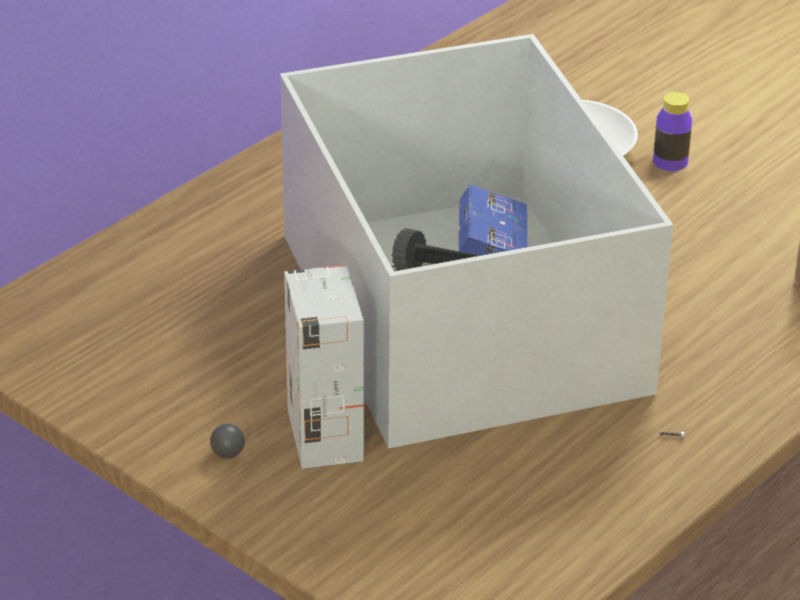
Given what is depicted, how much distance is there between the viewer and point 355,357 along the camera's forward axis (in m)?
2.232

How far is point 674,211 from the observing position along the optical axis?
268.6 centimetres

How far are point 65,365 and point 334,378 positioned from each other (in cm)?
35.5

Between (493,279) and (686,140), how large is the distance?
58.0 centimetres

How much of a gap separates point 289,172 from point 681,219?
47.7 centimetres

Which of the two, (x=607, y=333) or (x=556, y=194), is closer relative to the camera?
(x=607, y=333)

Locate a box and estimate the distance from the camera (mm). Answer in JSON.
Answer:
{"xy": [491, 222], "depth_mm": 2503}

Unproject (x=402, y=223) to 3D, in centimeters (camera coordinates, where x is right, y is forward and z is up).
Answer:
(0.3, 265.5, 9.0)

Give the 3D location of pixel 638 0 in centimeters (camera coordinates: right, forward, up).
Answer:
(32.7, 309.7, 41.1)

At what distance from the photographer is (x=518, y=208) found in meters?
2.538

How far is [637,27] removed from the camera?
3037 millimetres

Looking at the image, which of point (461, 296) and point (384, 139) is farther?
point (384, 139)

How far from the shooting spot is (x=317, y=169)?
2.415 metres

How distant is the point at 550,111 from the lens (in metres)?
2.553

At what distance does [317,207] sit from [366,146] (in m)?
0.171

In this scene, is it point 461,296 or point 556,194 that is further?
point 556,194

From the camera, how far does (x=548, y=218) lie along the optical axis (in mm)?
2627

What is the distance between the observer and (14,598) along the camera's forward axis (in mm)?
2804

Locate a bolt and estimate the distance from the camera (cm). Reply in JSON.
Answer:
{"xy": [419, 253], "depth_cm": 245.9}
